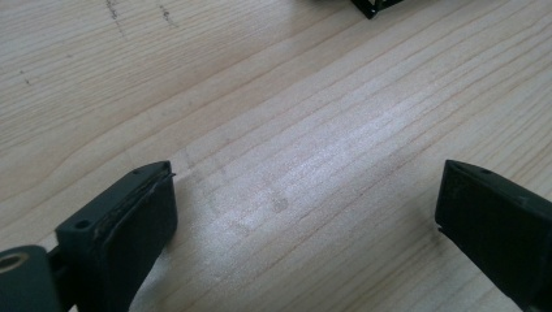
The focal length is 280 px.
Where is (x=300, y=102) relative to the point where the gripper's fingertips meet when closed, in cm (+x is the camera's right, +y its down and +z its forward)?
(0.0, -2.9, 0.4)

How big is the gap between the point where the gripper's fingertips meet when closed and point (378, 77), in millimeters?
53

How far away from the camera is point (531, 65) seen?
0.413ft

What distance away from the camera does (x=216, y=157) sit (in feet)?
0.351

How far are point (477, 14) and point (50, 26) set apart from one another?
199mm

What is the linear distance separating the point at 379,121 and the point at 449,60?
4.8cm

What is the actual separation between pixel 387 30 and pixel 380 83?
0.030m

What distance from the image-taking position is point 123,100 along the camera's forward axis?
0.375ft

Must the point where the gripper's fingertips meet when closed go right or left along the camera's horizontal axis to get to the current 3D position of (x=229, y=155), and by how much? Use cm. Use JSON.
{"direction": "left", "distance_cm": 2.8}

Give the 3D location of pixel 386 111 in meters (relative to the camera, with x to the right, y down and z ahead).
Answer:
(0.046, -0.018, 0.116)

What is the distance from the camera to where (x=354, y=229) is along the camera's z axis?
0.099 m

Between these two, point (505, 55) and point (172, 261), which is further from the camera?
point (505, 55)

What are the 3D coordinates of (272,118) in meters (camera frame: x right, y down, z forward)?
(-0.001, -0.015, 0.113)

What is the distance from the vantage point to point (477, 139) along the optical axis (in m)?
0.112

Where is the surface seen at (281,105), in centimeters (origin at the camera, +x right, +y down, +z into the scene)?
(0.3, -2.0, 11.5)

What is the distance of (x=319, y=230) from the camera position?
0.325 ft

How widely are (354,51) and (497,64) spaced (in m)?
0.065

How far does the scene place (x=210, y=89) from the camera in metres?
0.117

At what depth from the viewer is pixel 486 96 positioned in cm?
12.0

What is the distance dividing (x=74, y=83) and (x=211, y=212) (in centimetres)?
8.0

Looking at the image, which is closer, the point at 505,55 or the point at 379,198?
the point at 379,198

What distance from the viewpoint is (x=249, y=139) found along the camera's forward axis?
0.110 metres

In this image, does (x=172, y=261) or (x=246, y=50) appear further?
(x=246, y=50)

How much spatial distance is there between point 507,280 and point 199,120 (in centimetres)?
10.6

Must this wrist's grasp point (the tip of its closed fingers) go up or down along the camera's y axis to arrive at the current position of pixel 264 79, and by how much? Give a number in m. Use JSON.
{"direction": "up", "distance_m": 0.039}
